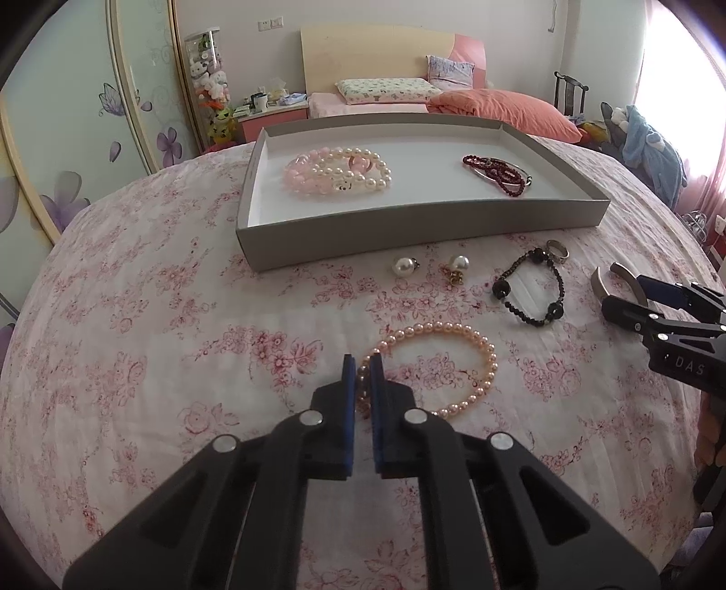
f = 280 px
**Quick one: depth of the surface at <337, 71>? (in centimetres) Roughly is fine.**
Approx. 152 centimetres.

**I'm trying to tell which is farther from the camera, the surface at <323, 517> or the surface at <307, 301>.**
The surface at <307, 301>.

**Need depth of the surface at <172, 248> from the camera. (in centimetres) Roughly is fine.**
Approx. 19 centimetres.

**how far away is the surface at <477, 282> from the camera in this shot
(in centimetres) Roughly is fine.**
Approx. 16 centimetres.

